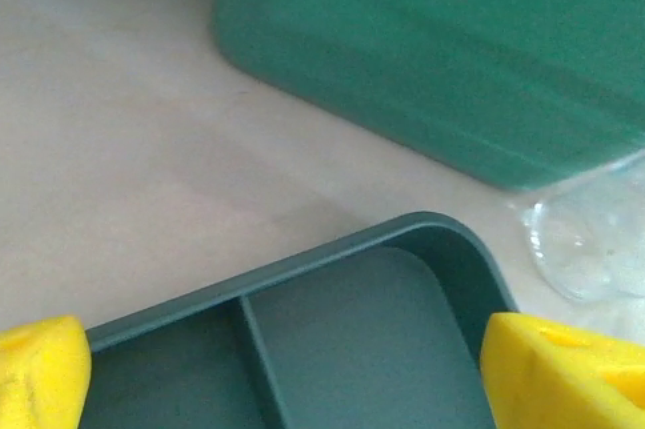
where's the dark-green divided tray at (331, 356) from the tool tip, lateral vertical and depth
right by 1.5 centimeters; down by 5.5 centimeters; forward by 4.8 centimeters
